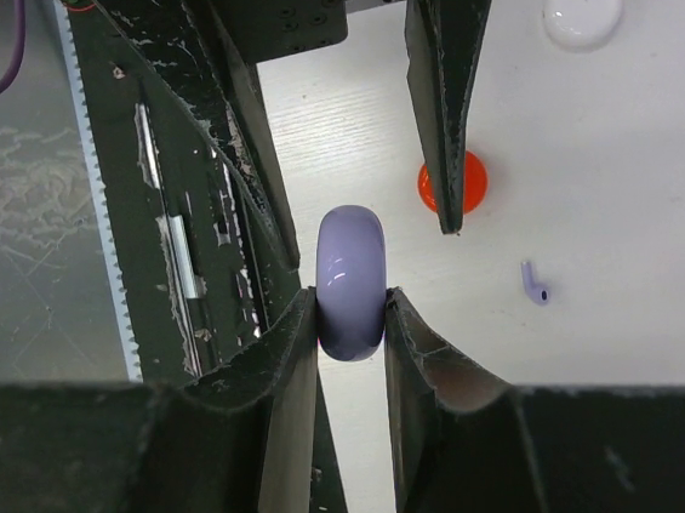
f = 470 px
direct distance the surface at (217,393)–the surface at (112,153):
39 cm.
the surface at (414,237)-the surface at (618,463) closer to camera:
The surface at (618,463).
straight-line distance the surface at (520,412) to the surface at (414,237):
32 cm.
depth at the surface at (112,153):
40 cm.
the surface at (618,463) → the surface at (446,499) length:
4 cm.
